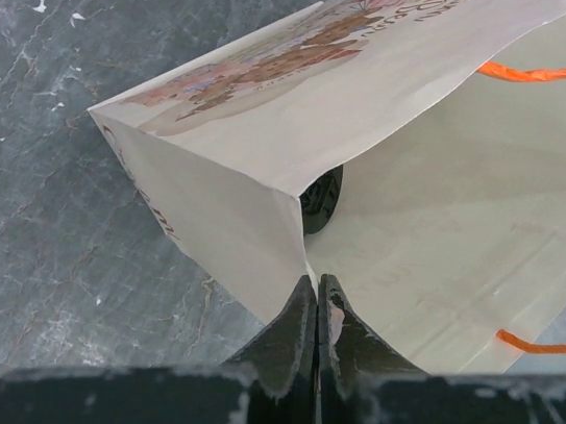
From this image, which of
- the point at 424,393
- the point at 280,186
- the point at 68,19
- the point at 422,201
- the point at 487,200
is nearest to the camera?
the point at 424,393

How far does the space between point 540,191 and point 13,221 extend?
0.361 metres

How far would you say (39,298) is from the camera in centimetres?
34.3

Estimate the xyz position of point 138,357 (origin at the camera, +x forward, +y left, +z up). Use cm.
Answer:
(35.8, 11.2, -11.4)

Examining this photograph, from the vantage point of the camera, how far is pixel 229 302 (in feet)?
1.261

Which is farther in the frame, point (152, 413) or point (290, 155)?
point (290, 155)

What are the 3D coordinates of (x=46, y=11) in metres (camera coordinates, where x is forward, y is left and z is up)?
(0.365, 0.180, 0.153)

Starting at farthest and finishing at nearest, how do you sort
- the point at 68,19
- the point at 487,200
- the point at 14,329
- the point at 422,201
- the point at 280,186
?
the point at 68,19
the point at 14,329
the point at 422,201
the point at 487,200
the point at 280,186

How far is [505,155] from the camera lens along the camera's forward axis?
284 mm

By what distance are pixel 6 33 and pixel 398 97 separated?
0.341 metres

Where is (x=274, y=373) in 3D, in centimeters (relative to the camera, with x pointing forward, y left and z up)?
(7.3, 0.1, -2.6)

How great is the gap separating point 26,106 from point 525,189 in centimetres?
35.6

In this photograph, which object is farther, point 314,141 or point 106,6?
point 106,6

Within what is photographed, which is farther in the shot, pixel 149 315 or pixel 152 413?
pixel 149 315

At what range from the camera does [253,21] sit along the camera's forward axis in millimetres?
417

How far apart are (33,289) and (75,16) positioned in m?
0.212

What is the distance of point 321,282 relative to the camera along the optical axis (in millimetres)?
132

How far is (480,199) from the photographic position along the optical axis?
0.275 metres

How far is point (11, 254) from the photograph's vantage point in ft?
1.119

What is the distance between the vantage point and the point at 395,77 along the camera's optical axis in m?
0.142

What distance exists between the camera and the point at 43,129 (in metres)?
0.356

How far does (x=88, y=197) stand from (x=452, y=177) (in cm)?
27.1

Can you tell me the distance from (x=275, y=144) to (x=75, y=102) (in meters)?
0.286
